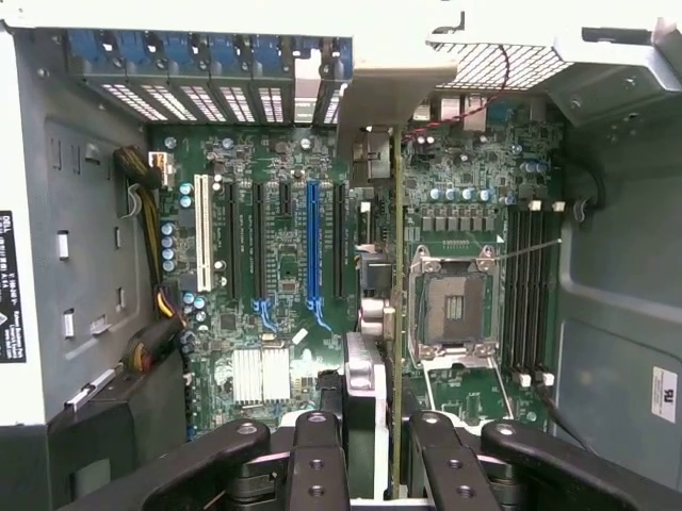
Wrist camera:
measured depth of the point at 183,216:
31 cm.
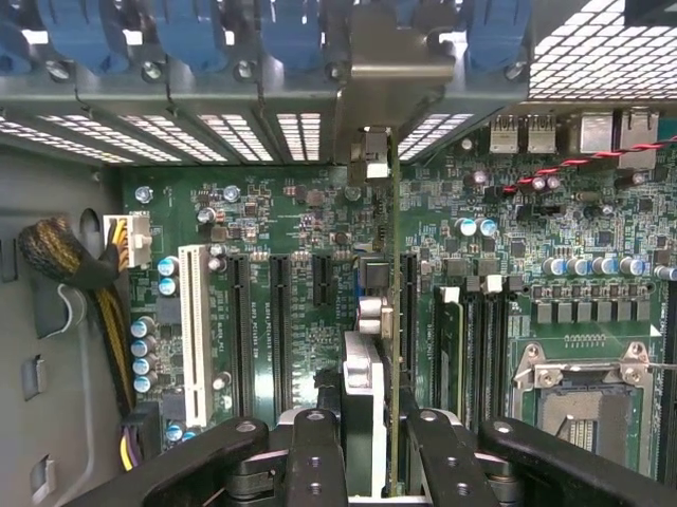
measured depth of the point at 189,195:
20 cm.
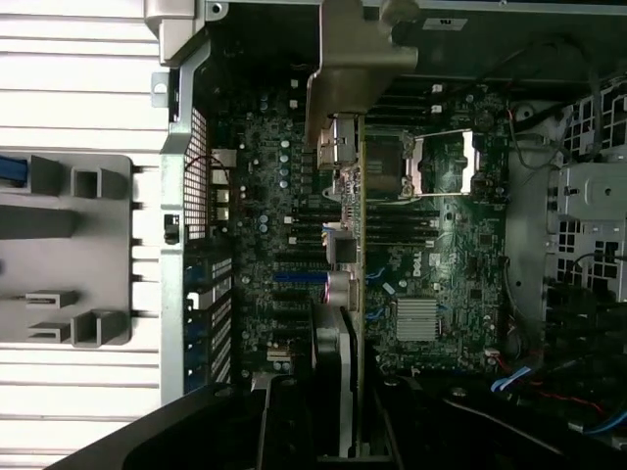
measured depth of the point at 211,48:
27 cm.
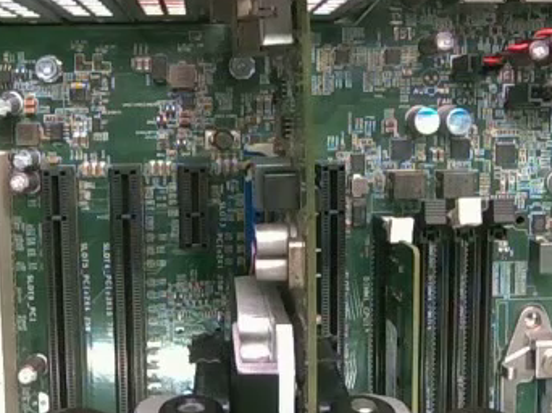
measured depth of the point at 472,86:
20 cm.
